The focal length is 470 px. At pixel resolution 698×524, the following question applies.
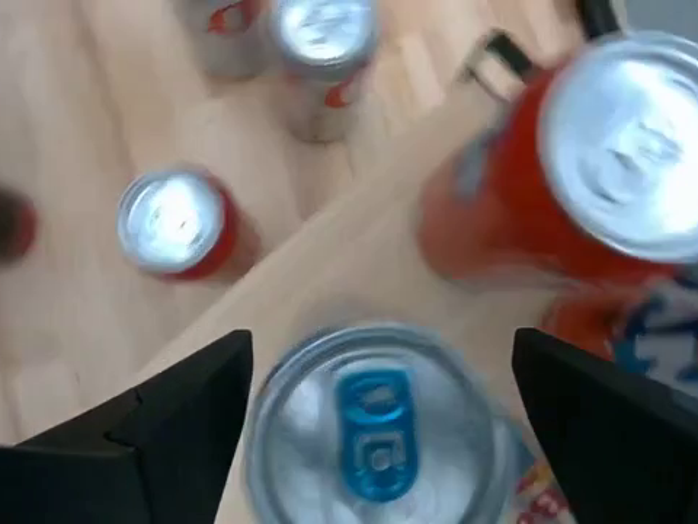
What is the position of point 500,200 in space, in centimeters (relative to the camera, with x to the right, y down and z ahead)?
(4.0, -1.6, 12.4)

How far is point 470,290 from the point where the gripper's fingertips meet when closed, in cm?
12.7

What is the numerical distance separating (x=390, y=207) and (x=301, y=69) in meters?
0.099

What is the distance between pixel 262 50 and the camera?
1.143 feet

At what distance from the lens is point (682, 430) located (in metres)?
0.062

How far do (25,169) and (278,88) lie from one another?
0.674 feet

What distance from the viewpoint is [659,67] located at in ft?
0.369

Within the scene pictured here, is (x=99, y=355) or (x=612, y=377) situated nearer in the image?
(x=612, y=377)

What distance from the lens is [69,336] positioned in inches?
13.84

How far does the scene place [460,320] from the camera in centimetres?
22.6

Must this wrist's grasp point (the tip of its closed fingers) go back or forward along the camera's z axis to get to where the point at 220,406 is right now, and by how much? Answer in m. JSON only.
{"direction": "back", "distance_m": 0.025}

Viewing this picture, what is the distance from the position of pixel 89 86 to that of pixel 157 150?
74mm

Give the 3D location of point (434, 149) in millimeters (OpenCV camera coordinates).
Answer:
(41, -55, 232)

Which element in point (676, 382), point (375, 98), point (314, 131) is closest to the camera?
point (676, 382)

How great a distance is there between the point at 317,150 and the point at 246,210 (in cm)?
7.4

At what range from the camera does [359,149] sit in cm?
38.0

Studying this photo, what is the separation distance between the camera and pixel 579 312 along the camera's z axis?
19.9 cm

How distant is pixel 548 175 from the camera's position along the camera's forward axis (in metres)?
0.109

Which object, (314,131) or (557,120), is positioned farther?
(314,131)

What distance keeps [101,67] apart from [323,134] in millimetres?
186

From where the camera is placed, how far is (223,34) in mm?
304

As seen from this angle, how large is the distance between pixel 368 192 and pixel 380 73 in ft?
0.653

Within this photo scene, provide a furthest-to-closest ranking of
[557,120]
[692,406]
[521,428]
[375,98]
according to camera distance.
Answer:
[375,98], [521,428], [557,120], [692,406]

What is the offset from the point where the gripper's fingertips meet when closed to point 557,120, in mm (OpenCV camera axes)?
(39, -52, 0)

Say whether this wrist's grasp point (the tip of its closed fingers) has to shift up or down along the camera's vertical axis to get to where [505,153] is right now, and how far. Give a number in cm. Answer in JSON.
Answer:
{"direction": "up", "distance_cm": 4.7}

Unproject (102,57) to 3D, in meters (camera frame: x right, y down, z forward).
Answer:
(-0.195, -0.162, 0.369)
